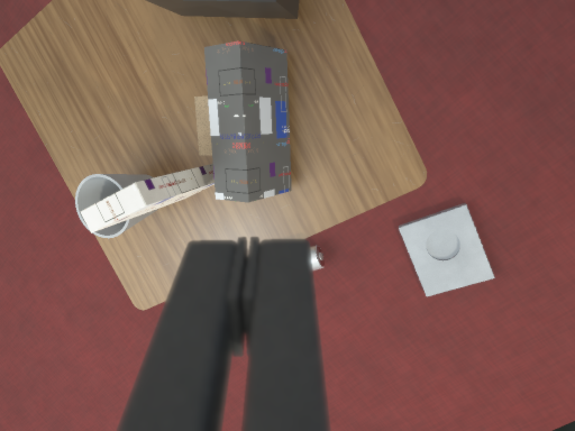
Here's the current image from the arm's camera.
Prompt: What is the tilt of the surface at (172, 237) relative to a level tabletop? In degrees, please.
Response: 0

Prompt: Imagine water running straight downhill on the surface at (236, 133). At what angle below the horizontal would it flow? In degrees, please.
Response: 19

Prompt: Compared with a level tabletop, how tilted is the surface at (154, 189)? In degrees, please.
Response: 90

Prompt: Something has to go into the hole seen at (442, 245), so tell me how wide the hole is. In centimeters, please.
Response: 3.3

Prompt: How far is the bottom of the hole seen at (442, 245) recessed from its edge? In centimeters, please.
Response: 0.4

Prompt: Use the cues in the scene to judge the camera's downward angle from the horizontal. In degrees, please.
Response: 68

